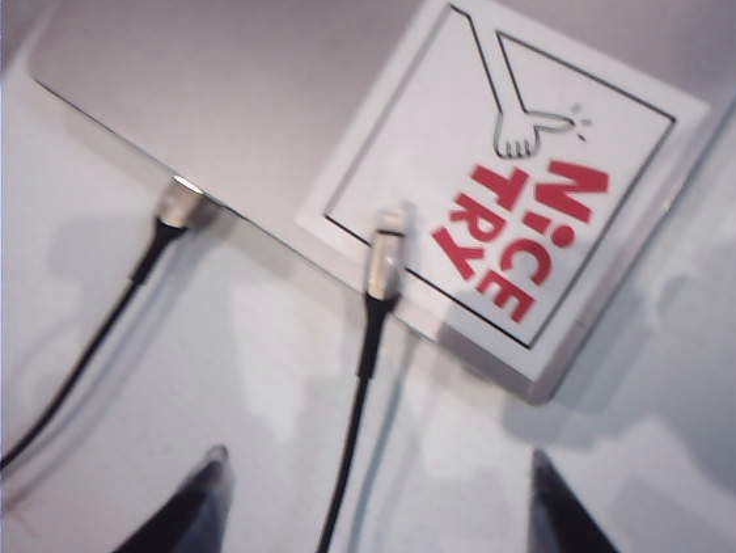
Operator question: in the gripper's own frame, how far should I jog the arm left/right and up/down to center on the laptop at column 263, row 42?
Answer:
Left by 1.9 inches / up by 1.6 inches
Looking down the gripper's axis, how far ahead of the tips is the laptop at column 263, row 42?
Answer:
Approximately 5.6 inches
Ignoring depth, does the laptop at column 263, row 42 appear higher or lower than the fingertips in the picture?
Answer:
Higher
